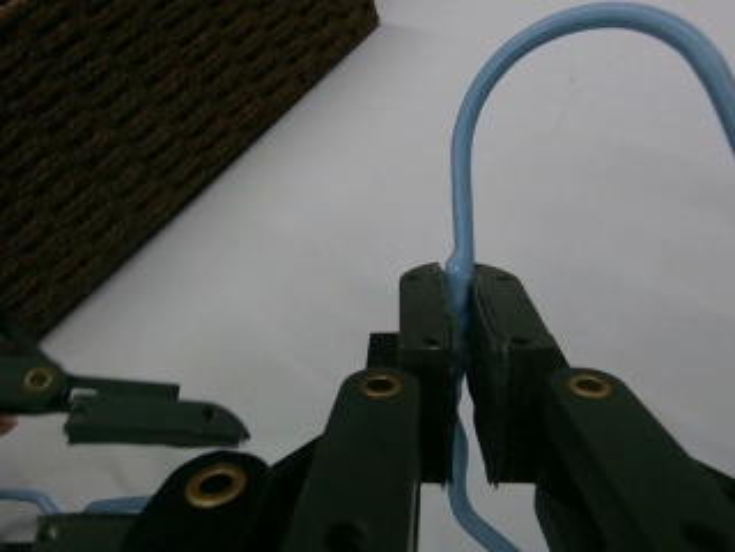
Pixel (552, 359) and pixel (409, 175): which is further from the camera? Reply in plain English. That would be pixel (409, 175).
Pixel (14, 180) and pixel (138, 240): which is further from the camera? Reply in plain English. That would be pixel (138, 240).
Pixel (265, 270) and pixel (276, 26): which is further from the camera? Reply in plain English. That would be pixel (276, 26).
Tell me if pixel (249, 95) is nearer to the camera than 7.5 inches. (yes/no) no
